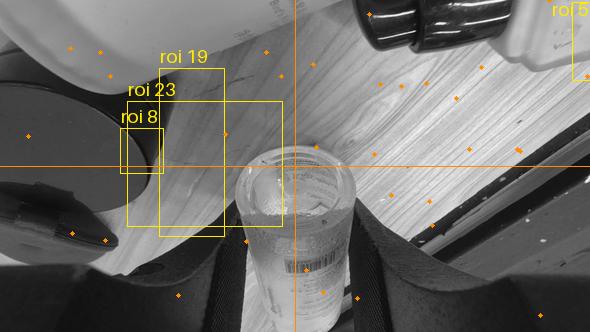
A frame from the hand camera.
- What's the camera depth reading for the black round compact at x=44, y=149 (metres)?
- 0.084 metres
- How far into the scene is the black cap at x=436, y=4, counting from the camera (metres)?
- 0.069 metres
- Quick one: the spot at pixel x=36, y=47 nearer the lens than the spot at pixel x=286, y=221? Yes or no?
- Yes
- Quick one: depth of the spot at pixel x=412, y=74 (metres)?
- 0.112 metres
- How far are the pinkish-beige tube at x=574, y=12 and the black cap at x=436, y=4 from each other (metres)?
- 0.027 metres
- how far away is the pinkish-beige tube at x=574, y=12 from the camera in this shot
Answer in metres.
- 0.067 metres
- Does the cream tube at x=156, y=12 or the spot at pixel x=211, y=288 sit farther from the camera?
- The spot at pixel x=211, y=288
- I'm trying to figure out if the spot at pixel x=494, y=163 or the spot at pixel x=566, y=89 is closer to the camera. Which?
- The spot at pixel x=566, y=89
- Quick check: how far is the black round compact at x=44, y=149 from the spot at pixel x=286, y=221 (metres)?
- 0.068 metres
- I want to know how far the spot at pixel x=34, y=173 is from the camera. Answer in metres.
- 0.089 metres
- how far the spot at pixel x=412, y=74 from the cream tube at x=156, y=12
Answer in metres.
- 0.084 metres
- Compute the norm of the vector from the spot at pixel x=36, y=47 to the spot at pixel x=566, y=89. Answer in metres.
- 0.154 metres
